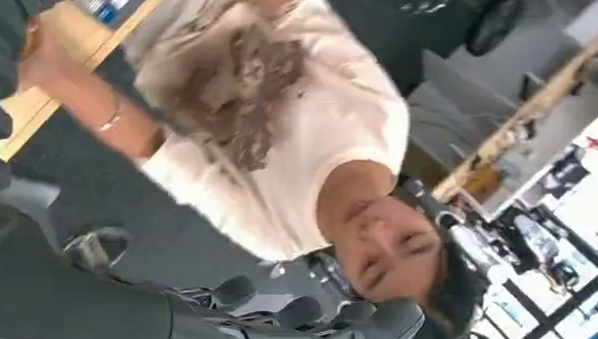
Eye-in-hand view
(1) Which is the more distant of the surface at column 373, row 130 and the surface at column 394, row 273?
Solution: the surface at column 373, row 130
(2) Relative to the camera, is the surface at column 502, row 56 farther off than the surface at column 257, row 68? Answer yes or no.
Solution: yes
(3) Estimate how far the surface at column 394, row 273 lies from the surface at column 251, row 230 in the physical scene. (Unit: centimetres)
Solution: 29.1 cm
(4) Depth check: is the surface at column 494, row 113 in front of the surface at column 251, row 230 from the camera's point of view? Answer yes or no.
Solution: no
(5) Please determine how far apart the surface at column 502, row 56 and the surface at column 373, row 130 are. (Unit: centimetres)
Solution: 219.2 cm
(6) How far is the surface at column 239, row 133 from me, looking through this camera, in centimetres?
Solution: 84.0 cm
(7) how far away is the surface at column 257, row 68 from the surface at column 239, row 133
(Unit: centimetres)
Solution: 12.6 cm
